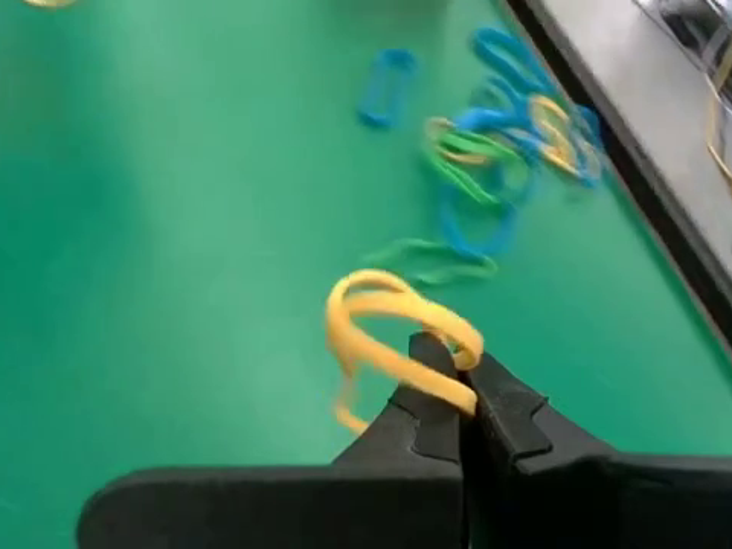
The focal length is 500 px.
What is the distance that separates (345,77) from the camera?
1.101 ft

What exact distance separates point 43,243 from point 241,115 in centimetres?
12.5

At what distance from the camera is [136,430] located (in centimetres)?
20.6

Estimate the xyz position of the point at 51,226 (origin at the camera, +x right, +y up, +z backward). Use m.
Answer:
(-0.143, 0.022, -0.237)

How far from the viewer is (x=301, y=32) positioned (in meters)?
0.344

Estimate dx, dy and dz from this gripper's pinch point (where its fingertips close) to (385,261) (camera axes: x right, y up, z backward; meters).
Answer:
(-0.008, 0.026, -0.168)

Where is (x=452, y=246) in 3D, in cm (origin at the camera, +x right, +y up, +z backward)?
(5.1, 1.6, -28.7)

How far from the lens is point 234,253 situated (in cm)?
25.4

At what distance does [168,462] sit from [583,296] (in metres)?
0.245

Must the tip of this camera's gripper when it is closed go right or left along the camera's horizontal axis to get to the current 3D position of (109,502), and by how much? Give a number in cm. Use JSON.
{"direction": "left", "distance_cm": 3.7}

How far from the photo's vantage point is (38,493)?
0.189 metres

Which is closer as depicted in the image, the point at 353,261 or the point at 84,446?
the point at 84,446

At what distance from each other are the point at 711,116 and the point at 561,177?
2.375 metres

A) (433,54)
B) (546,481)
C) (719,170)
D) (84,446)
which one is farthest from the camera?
(719,170)

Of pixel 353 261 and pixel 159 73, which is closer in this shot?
pixel 353 261

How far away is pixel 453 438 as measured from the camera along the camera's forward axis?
0.064 meters

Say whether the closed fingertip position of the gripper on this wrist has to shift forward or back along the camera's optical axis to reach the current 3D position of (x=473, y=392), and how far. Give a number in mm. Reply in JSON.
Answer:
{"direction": "back", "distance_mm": 28}

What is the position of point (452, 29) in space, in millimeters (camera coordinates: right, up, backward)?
(70, 198, -396)

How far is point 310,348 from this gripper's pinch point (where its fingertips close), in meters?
0.142

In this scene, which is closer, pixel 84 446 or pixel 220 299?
pixel 84 446

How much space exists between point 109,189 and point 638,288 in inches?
12.57

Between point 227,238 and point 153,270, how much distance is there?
38mm

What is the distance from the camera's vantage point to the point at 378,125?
32.3cm

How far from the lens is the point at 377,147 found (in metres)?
0.314

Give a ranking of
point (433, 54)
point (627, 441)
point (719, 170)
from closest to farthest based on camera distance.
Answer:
point (627, 441)
point (433, 54)
point (719, 170)

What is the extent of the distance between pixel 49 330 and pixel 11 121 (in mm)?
114

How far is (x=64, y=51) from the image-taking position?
0.283m
